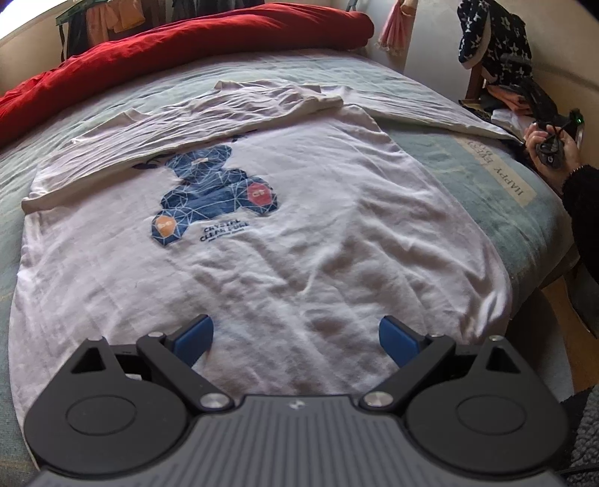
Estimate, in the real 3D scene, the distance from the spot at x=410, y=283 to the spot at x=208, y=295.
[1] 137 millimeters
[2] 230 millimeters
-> [1] 137 millimeters
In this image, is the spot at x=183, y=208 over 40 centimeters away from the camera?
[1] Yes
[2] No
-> [2] No
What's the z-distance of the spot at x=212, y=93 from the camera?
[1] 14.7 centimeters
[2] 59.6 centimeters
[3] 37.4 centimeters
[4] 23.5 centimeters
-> [3] 37.4 centimeters
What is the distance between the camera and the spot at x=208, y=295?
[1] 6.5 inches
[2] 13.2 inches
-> [1] 6.5 inches
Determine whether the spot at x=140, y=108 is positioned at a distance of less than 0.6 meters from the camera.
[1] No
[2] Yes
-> [2] Yes
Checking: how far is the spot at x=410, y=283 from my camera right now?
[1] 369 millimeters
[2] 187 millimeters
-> [2] 187 millimeters
